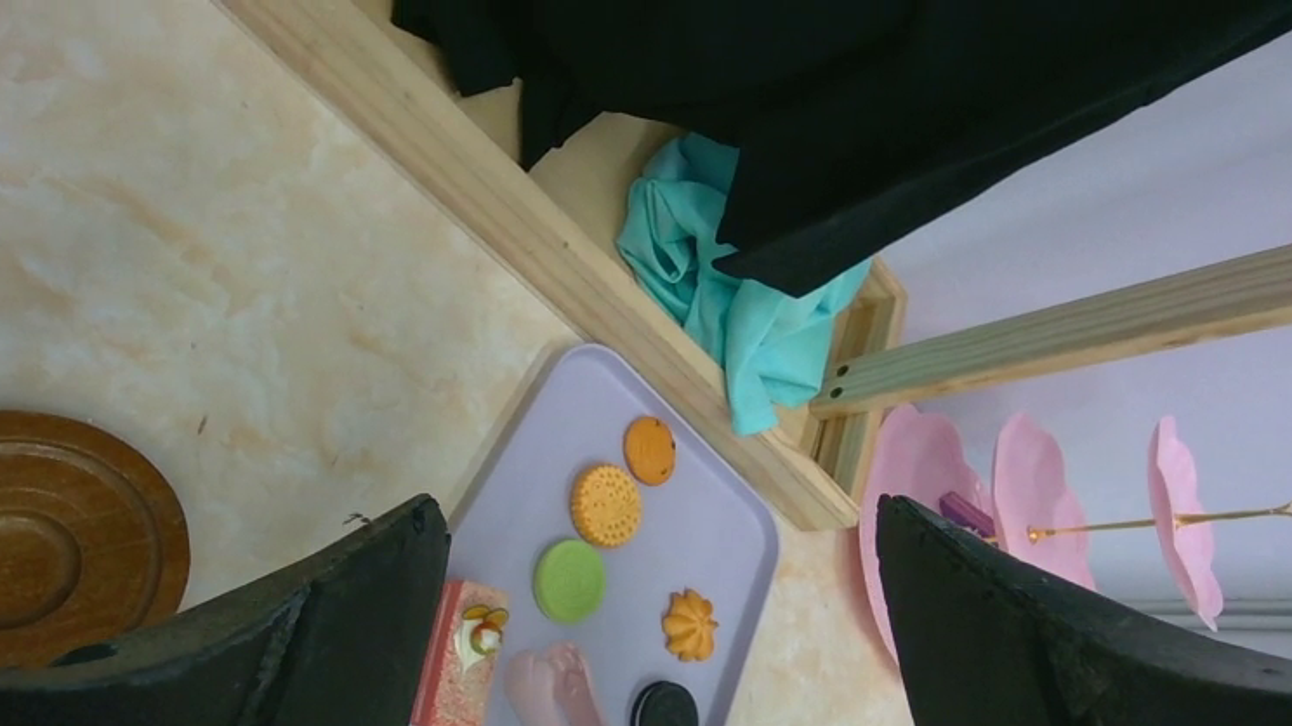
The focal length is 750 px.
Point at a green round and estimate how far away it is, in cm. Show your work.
Pixel: (568, 568)
Endpoints: (569, 541), (569, 622)
Size in pixels = 622 − 541 = 81 px
Actual size ≈ 4.4 cm
Depth = focal length × actual size / size in pixels = 750 × 4.4 / 81 = 40.7 cm
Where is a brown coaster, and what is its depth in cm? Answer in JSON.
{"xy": [47, 511], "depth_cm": 26.5}
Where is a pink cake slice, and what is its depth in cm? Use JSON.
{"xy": [450, 707], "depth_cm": 32.5}
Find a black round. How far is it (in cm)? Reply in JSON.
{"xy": [665, 711], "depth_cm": 43.6}
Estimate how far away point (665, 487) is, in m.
0.484
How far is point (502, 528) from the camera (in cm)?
39.6
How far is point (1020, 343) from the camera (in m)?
0.495
